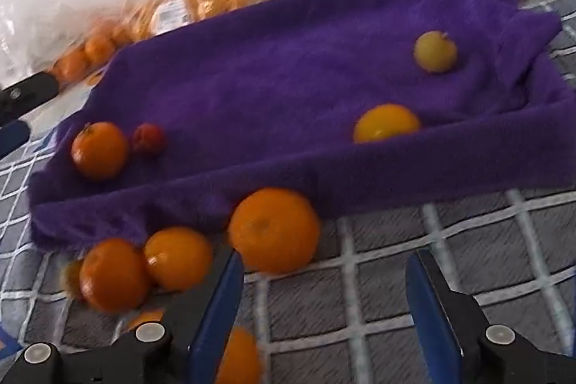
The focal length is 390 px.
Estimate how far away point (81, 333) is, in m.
0.173
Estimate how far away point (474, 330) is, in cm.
7.1
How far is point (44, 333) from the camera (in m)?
0.174
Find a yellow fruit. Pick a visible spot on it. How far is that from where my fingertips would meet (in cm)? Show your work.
Where the fingertips would meet: pixel (326, 267), depth ≈ 12.9 cm
Yellow fruit: pixel (388, 119), depth ≈ 19.0 cm
Forward = object depth - fingertip depth = 19.0 - 12.9 = 6.1 cm
Right of the fingertips ≈ 3.0 cm
Down from the fingertips ≈ -5.6 cm
Straight-line distance = sqrt(forward^2 + right^2 + down^2) = sqrt(6.1^2 + 3.0^2 + (-5.6)^2) = 8.8 cm
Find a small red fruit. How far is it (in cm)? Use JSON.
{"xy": [150, 140], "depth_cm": 25.0}
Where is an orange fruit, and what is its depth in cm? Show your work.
Pixel: (275, 226)
Opposite edges: (230, 222), (318, 239)
Size in pixels = sqrt((318 - 230)^2 + (239 - 222)^2) = 90 px
Real size ≈ 4.1 cm
Distance from the camera = focal length * real size / size in pixels = 390 * 4.1 / 90 = 17.8 cm
